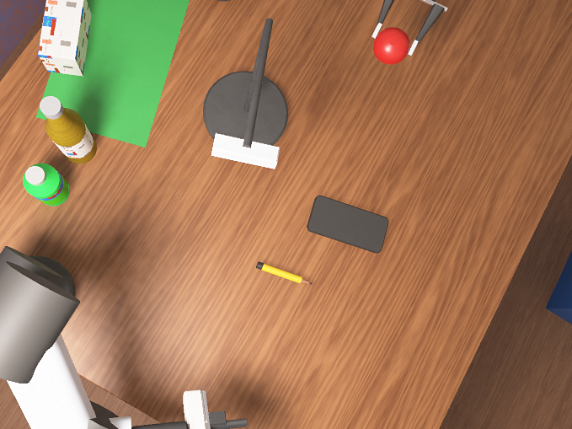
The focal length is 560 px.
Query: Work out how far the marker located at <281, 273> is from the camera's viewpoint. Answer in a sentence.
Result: In camera coordinates, the marker located at <281, 273> has a depth of 105.4 centimeters.
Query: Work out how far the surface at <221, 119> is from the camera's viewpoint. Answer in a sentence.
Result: In camera coordinates, the surface at <221, 119> has a depth of 107.6 centimeters.
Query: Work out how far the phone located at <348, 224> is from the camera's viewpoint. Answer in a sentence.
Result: In camera coordinates, the phone located at <348, 224> has a depth of 109.7 centimeters.
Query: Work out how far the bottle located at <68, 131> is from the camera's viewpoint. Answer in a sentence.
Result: In camera coordinates, the bottle located at <68, 131> has a depth of 88.0 centimeters.
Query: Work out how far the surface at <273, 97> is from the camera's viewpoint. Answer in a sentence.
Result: In camera coordinates, the surface at <273, 97> has a depth of 110.1 centimeters.
